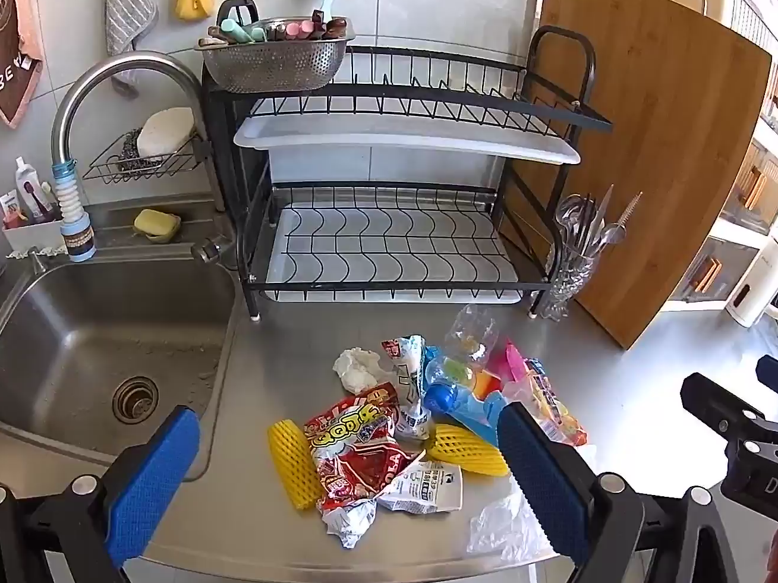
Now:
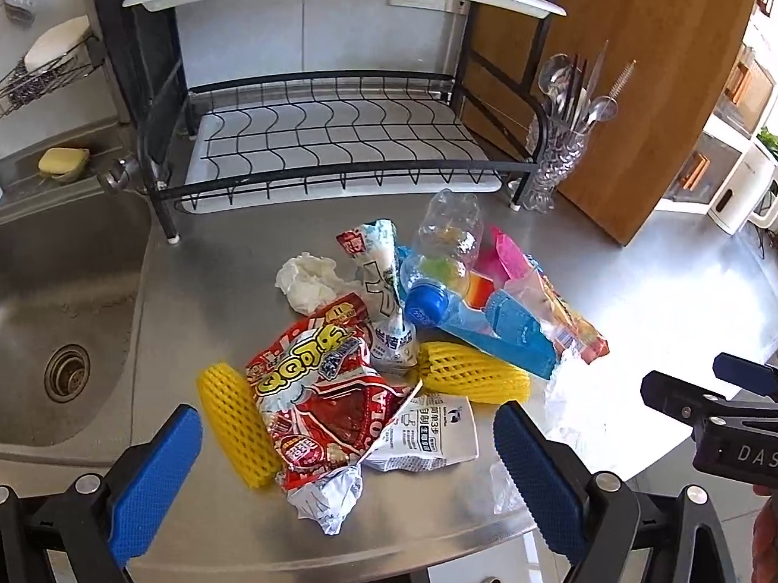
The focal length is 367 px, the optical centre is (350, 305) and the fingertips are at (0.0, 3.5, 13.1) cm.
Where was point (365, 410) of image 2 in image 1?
[384, 465]
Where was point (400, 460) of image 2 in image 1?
[404, 504]
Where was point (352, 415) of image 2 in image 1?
[375, 468]
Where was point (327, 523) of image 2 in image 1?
[346, 539]
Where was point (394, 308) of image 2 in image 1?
[416, 398]
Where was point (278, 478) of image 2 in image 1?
[318, 503]
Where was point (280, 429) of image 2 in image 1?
[325, 470]
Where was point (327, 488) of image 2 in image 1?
[351, 513]
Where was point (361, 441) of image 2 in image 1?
[379, 485]
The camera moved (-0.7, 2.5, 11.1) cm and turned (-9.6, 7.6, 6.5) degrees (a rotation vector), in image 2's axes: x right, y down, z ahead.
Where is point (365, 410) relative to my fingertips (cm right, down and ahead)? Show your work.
In image 1: (384, 465)
Lens distortion: too large to triangulate
Depth by eye ~ 20.8 cm
Right of the camera ~ 0.8 cm
Down from the camera ~ 6.2 cm
Offset = (right, down, depth) - fingertips = (0.8, 6.2, 20.8) - (0.0, 3.5, 13.1) = (0.8, 2.7, 7.7) cm
If I closed now, would that point be between the fingertips? no
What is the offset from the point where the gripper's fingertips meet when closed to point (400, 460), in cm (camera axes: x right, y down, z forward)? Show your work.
In image 1: (404, 504)
Lens distortion: too large to triangulate
Depth by eye ~ 23.1 cm
Right of the camera ~ 3.4 cm
Down from the camera ~ 10.6 cm
Offset = (right, down, depth) - fingertips = (3.4, 10.6, 23.1) - (0.0, 3.5, 13.1) = (3.4, 7.1, 10.0) cm
If I closed now, would that point be between the fingertips? no
